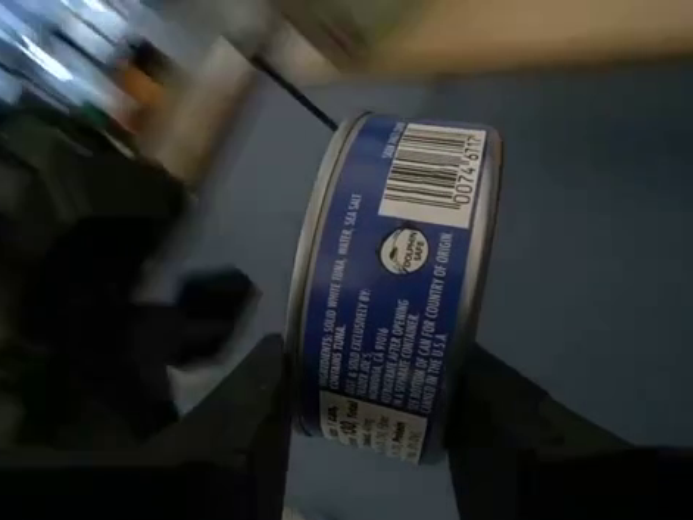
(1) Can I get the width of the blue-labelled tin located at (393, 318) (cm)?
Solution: Probably around 3.7 cm.
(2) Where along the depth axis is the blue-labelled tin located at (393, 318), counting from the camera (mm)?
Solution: Close to 93 mm.
